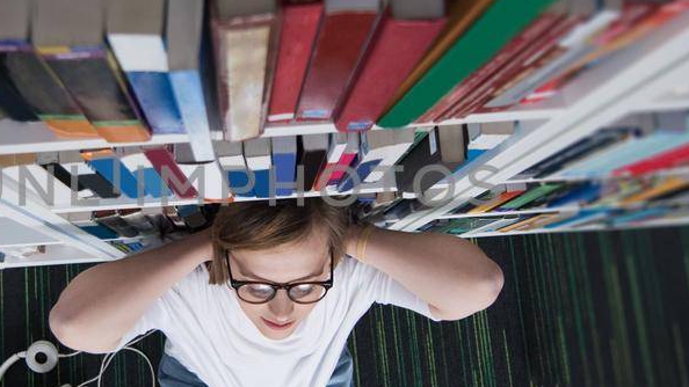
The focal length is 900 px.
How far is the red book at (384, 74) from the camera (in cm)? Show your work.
Endpoints: (441, 20), (341, 129)
Actual span ≈ 14.5 cm
Span in pixels = √((441 − 341)² + (129 − 20)²) = 148 px
Distance = focal length × actual span / span in pixels = 900 × 14.5 / 148 = 88.2 cm
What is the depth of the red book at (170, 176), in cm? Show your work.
Endpoints: (152, 147), (190, 200)
Actual span ≈ 9.6 cm
Span in pixels = √((190 − 152)² + (200 − 147)²) = 65 px
Distance = focal length × actual span / span in pixels = 900 × 9.6 / 65 = 132.9 cm
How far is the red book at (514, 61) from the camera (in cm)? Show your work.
Endpoints: (441, 121), (568, 11)
Actual span ≈ 16.6 cm
Span in pixels = √((568 − 441)² + (121 − 11)²) = 168 px
Distance = focal length × actual span / span in pixels = 900 × 16.6 / 168 = 88.9 cm
